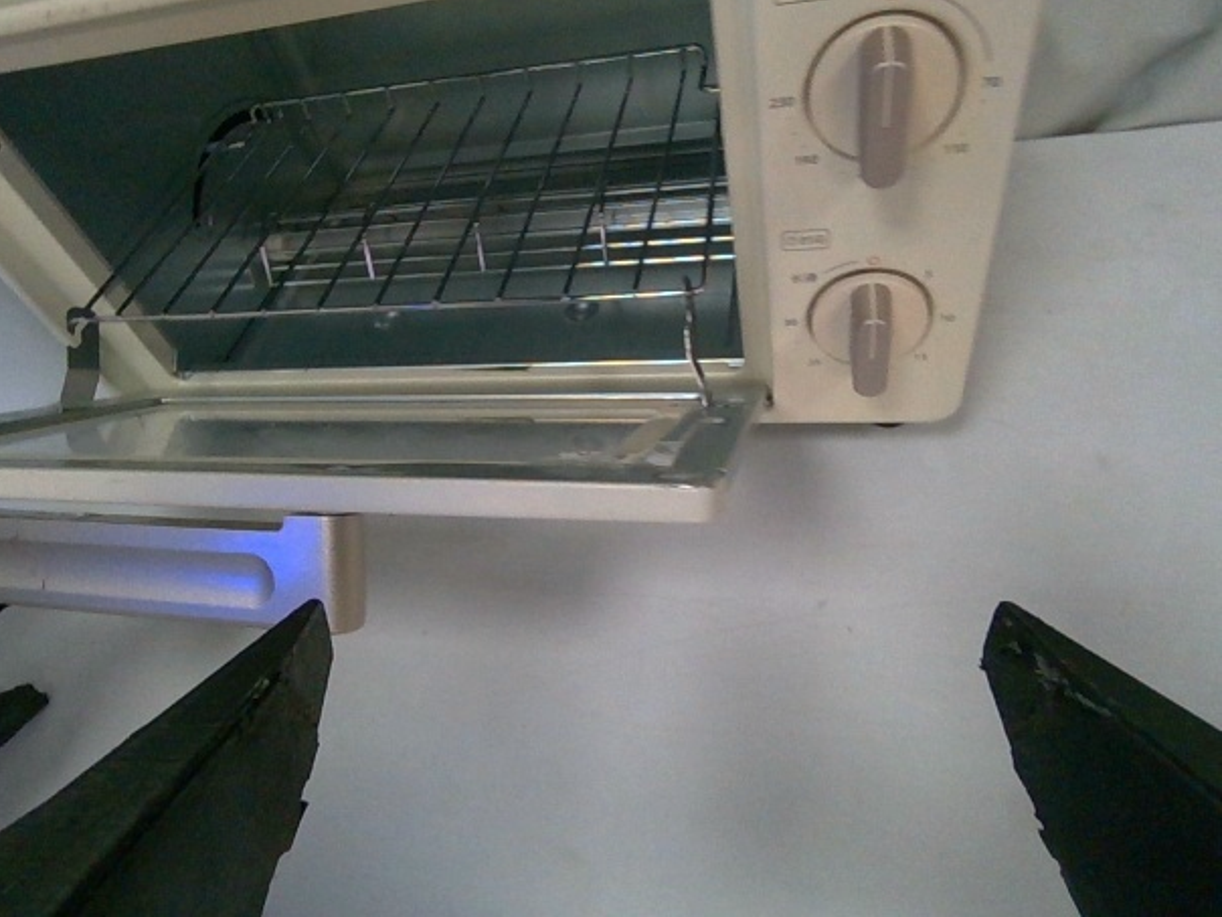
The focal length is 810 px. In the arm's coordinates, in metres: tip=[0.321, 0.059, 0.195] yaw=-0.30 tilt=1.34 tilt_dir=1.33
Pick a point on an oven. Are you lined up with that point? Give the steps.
Oven: pixel (288, 219)
Where the gripper would land if it went straight down: below the image
Offset right in the image ≈ -0.187 m
Offset up in the image ≈ 0.333 m
Image right, in the arm's axes = (cos(yaw), sin(yaw)) = (cos(-0.30), sin(-0.30)) = (0.955, -0.296)
Image up, in the arm's axes = (-sin(yaw), cos(yaw)) = (0.296, 0.955)
Move = offset right · image right + offset up · image up = -0.187 · (0.955, -0.296) + 0.333 · (0.296, 0.955) = (-0.080, 0.373) m
Goal = tip + move = (0.321, 0.059) + (-0.080, 0.373) = (0.241, 0.432) m
Length of the move = √((-0.080)² + 0.373²) = 0.381 m
Lined up (within 0.02 m)? 0.381 ≥ 0.02, so no
